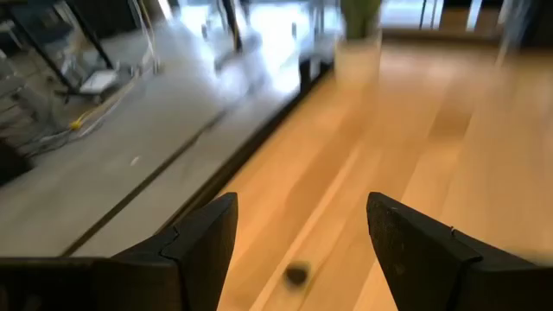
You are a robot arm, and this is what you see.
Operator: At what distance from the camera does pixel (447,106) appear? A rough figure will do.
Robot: 19 inches
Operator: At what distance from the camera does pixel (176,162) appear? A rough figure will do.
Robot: 70 inches
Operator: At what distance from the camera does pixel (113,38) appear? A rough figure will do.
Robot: 151 inches
